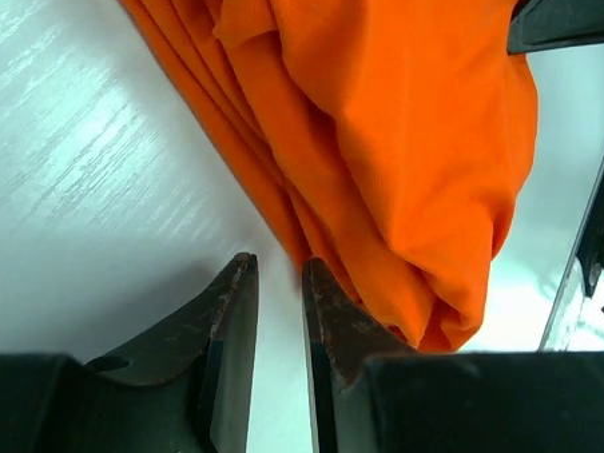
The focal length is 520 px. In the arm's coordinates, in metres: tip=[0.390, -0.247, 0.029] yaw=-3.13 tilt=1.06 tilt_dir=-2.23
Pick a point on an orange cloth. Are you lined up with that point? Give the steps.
Orange cloth: pixel (322, 15)
Where the gripper would land if lowered vertically: (243, 252)
Offset right in the picture ≈ -0.015 m, after correcting for the viewing angle (in raw pixels, the point is right of the landing spot)
Offset up in the picture ≈ 0.061 m
Picture right, in the arm's axes = (cos(yaw), sin(yaw)) = (cos(-3.13), sin(-3.13)) = (-1.000, -0.012)
Picture up, in the arm's axes = (-sin(yaw), cos(yaw)) = (0.012, -1.000)
Move = offset right · picture right + offset up · picture up = -0.015 · (-1.000, -0.012) + 0.061 · (0.012, -1.000) = (0.016, -0.061) m
Goal = tip + move = (0.390, -0.247) + (0.016, -0.061) = (0.406, -0.308) m
Length of the move = √(0.016² + (-0.061)²) = 0.063 m
Lined up (within 0.02 m)? 0.063 ≥ 0.02, so no
